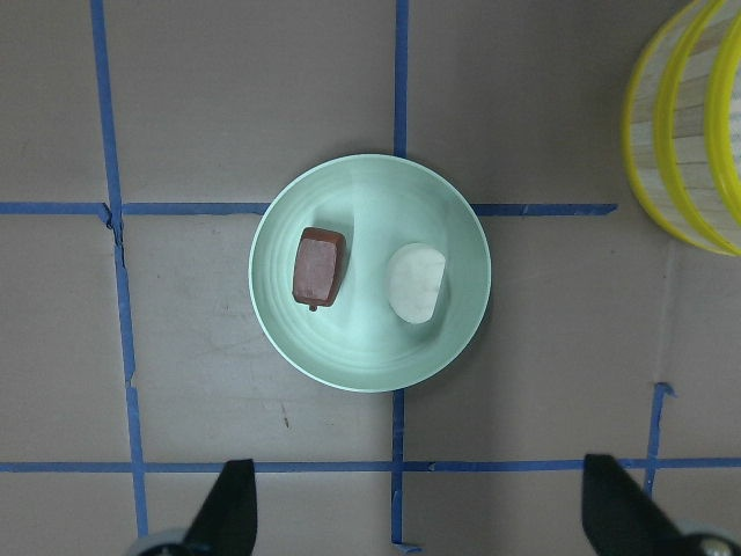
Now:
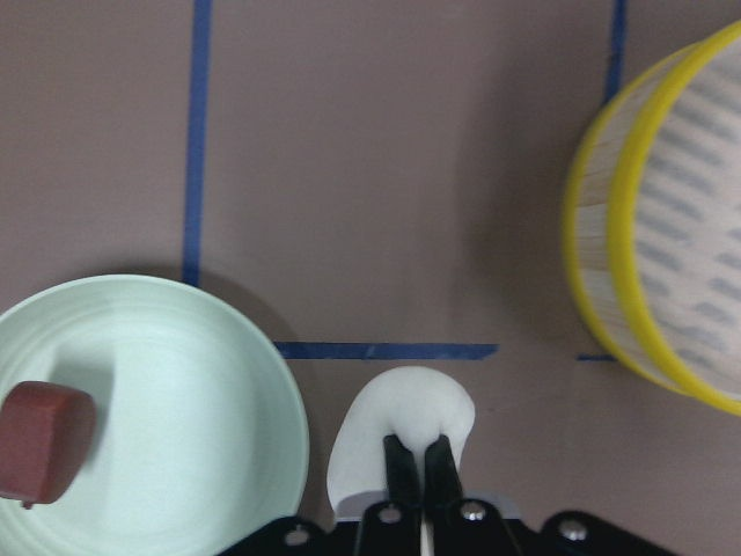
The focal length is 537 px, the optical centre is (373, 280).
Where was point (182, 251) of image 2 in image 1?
[394, 142]
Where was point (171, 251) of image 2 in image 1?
[388, 141]
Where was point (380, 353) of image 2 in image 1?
[532, 211]
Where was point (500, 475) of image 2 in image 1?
[616, 299]
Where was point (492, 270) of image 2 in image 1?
[616, 148]
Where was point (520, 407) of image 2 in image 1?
[633, 249]
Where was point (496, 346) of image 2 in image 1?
[616, 205]
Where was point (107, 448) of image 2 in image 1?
[347, 279]
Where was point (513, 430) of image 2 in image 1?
[627, 266]
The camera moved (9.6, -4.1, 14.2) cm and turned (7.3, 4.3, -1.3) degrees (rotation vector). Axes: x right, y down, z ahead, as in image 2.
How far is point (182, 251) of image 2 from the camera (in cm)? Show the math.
Match in image 1: (394, 142)
Lens distortion: small
Corrected for the turn = (394, 142) rotated by (-7.3, -4.3, 1.3) degrees = (356, 213)
Shift in x = 356 − 182 = 174 px
Pixels from centre = 356 − 373 = -17 px
Depth = (focal length × move right − pixels from centre × move ahead) ÷ shift = (537 × 9.6 − (-17) × 14.2) ÷ 174 = (5155.2 − (-241.4)) ÷ 174 = 5396.6 ÷ 174 = 31.0 cm
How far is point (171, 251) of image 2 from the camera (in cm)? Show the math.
Match in image 1: (388, 141)
Lens distortion: small
Corrected for the turn = (388, 141) rotated by (-7.3, -4.3, 1.3) degrees = (350, 212)
Shift in x = 350 − 171 = 179 px
Pixels from centre = 350 − 373 = -23 px
Depth = (focal length × move right − pixels from centre × move ahead) ÷ shift = (537 × 9.6 − (-23) × 14.2) ÷ 179 = (5155.2 − (-326.6)) ÷ 179 = 5481.8 ÷ 179 = 30.6 cm
